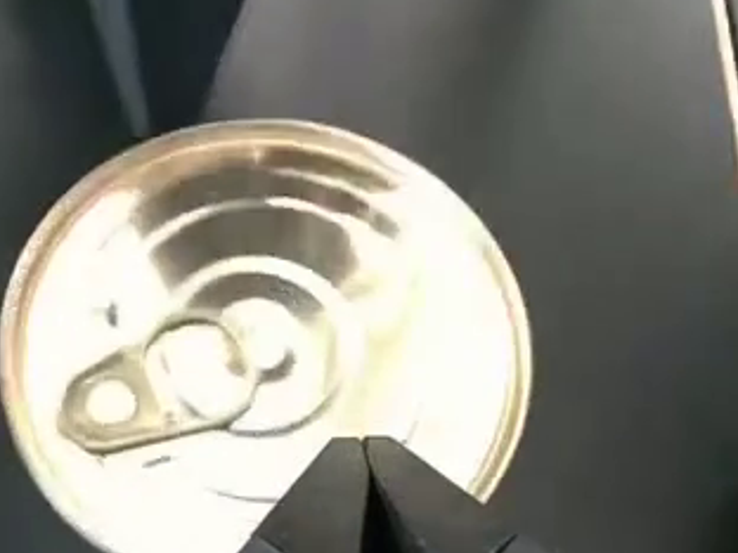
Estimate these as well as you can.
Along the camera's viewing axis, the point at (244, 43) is 22cm out.
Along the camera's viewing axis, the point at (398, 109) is 22cm out.
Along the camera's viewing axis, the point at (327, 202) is 15cm out.
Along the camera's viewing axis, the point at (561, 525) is 17cm out.
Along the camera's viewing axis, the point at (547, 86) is 23cm out.
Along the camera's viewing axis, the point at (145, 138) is 17cm out.
